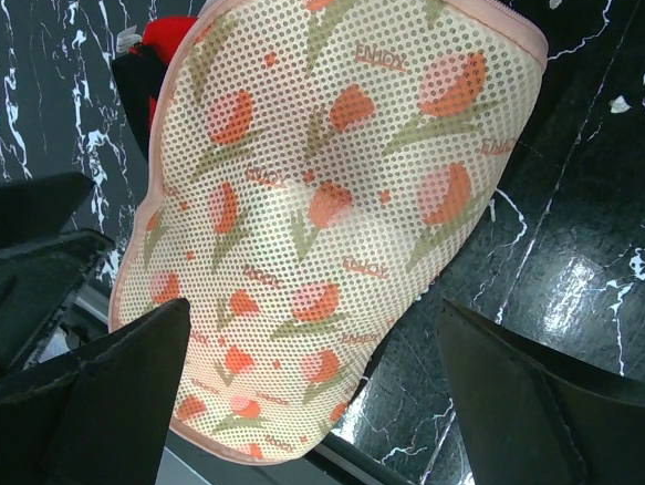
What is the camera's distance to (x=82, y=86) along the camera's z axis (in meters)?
0.357

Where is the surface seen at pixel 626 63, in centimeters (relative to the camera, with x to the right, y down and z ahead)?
(11.8, -6.9, 16.9)

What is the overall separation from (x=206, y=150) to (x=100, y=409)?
15.1cm

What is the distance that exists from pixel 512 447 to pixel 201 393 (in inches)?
9.87

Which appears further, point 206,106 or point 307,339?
point 307,339

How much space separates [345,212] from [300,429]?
161mm

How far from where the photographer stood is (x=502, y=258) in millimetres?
216

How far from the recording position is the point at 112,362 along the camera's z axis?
93 millimetres

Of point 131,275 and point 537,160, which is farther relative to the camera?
point 131,275

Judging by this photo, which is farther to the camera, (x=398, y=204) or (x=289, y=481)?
(x=289, y=481)

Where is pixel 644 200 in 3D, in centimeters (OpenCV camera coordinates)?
(13.2, -1.7, 17.9)

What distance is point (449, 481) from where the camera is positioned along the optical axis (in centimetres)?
27.5

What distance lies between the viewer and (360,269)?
0.212m

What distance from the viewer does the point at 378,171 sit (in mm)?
195

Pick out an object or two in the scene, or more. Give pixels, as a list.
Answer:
- mesh (323, 205)

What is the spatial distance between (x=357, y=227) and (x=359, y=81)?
0.064 m

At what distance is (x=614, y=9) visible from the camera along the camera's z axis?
0.167 metres

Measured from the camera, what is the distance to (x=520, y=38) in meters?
0.152
